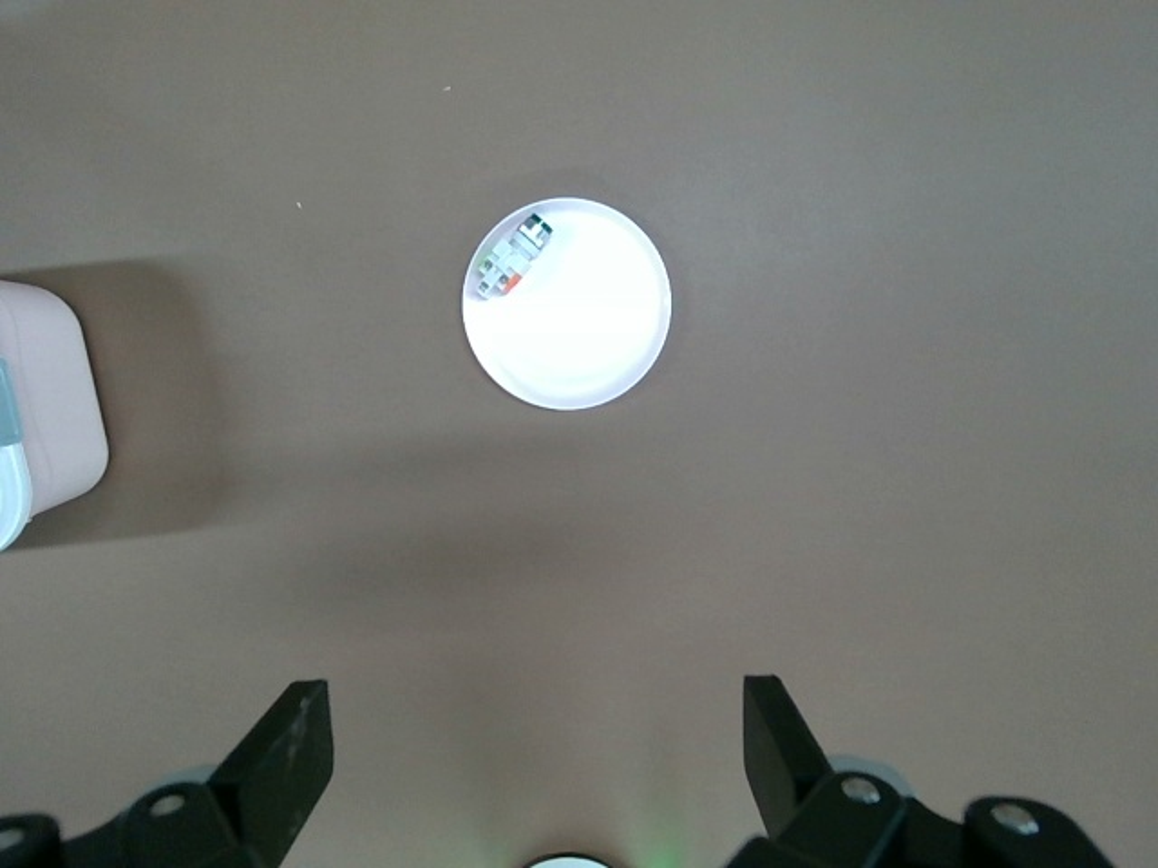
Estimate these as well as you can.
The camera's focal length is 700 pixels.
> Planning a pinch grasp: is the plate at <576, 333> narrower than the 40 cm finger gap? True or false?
True.
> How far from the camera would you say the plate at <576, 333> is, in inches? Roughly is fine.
25
